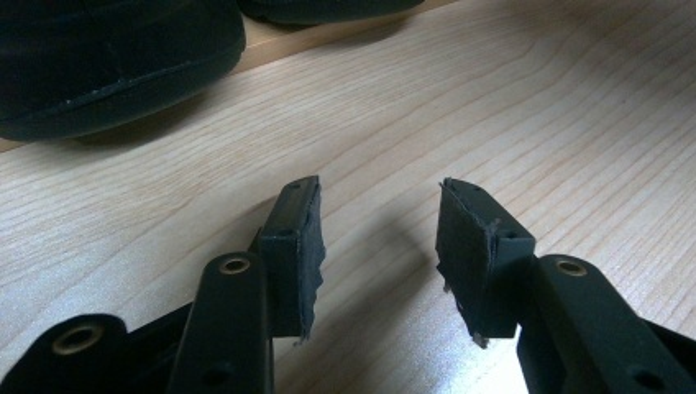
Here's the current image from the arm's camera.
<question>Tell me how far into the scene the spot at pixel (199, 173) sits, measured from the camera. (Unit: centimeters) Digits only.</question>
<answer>11.4</answer>
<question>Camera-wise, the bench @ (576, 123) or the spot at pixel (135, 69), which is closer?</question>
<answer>spot at pixel (135, 69)</answer>
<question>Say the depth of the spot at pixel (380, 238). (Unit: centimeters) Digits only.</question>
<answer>11.3</answer>
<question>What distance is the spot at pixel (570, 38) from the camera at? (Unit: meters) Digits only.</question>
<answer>0.170</answer>
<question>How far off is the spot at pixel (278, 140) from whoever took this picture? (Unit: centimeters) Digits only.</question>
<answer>12.3</answer>
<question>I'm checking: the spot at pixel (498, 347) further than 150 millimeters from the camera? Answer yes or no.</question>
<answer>no</answer>
